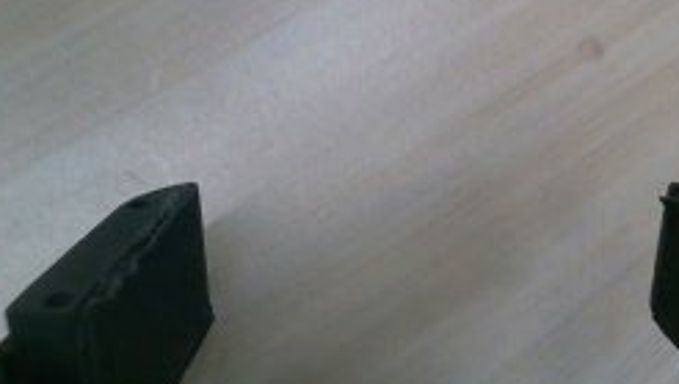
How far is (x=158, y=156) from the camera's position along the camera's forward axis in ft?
0.375

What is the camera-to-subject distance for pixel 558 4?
13.1cm

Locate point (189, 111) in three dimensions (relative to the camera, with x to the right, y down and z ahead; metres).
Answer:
(-0.029, -0.015, 0.116)

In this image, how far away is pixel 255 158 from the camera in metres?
0.117

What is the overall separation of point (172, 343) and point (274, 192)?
0.131 ft

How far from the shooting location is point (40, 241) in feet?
0.359

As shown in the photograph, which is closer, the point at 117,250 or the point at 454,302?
the point at 117,250

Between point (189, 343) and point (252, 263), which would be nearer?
point (189, 343)

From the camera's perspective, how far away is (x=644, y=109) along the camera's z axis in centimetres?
13.0

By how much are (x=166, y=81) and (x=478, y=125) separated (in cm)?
6.3

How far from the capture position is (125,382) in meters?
0.072

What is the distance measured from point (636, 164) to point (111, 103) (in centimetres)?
10.9

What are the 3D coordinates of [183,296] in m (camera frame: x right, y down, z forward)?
(-0.022, 0.015, 0.088)

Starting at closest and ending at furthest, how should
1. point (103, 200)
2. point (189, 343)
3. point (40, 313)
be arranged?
point (40, 313) < point (189, 343) < point (103, 200)

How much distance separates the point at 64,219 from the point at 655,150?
122 mm

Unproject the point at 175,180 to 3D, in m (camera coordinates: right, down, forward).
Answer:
(-0.031, -0.002, 0.114)

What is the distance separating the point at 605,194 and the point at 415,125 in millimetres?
44

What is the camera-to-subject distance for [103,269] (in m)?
0.072

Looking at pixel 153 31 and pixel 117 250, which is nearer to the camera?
pixel 117 250

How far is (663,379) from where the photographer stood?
0.398ft

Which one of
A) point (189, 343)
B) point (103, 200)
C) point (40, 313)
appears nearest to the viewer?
point (40, 313)

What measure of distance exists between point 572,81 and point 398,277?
5.8 cm

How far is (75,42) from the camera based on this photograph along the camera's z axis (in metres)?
0.115
